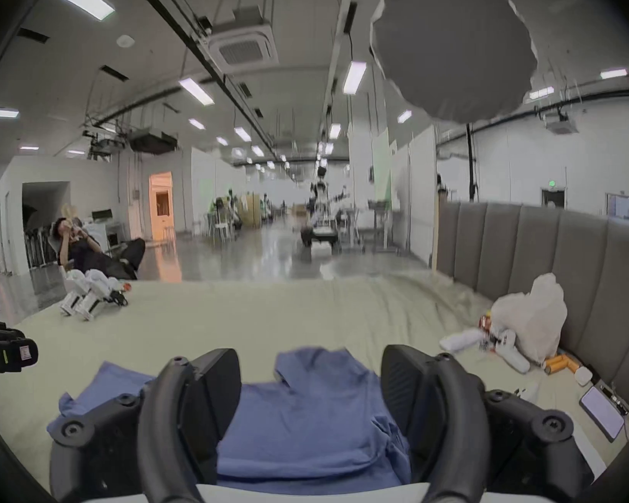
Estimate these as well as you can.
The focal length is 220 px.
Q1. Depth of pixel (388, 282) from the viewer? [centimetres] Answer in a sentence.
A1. Seen from the camera, pixel (388, 282) lies at a depth of 90.2 centimetres.

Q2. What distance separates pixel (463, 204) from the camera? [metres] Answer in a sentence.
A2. Measured from the camera, pixel (463, 204) is 0.771 metres away.

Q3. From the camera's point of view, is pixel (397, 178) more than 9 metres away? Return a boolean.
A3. false

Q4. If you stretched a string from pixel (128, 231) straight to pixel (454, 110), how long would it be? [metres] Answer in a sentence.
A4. The distance from pixel (128, 231) to pixel (454, 110) is 8.184 metres.

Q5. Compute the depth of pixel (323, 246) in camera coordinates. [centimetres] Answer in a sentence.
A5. Pixel (323, 246) lies at roughly 351.0 centimetres from the camera.

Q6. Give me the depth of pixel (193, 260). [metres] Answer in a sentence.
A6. In camera coordinates, pixel (193, 260) has a depth of 3.680 metres.

